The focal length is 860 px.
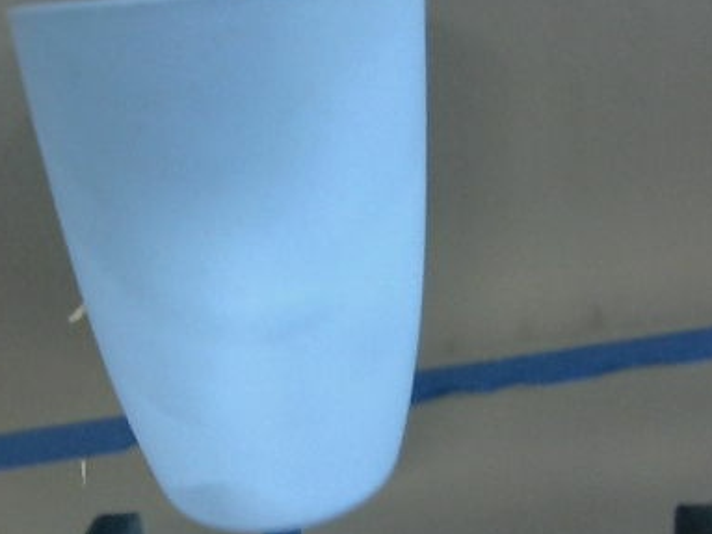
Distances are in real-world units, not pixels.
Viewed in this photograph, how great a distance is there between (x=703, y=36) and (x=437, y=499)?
0.470 ft

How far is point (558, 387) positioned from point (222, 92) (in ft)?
0.446

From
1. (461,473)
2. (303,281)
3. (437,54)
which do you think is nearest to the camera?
(303,281)

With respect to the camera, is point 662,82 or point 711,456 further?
point 711,456

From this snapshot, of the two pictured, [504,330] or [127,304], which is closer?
[127,304]

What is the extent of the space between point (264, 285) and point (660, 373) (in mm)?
135

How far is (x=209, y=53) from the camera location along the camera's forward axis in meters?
0.151

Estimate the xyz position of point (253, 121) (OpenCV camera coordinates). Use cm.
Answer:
(-1.8, -2.6, 15.4)

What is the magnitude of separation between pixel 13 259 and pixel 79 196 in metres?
0.055

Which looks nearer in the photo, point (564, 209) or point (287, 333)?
point (287, 333)

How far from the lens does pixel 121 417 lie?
22.1cm

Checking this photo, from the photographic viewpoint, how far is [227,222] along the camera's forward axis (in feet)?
0.516

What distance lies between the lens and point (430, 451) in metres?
0.239

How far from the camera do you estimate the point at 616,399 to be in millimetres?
245

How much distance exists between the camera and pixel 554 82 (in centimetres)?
22.2

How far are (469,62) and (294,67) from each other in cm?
7.5

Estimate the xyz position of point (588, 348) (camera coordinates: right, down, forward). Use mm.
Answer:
(64, 22, 240)

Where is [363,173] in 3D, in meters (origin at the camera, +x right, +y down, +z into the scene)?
(0.001, -0.018, 0.165)

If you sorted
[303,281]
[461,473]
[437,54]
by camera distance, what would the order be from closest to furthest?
[303,281]
[437,54]
[461,473]

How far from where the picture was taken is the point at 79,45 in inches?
6.09

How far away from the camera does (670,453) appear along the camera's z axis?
0.252 metres

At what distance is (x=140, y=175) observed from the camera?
0.156 m

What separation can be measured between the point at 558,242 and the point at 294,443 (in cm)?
9.5
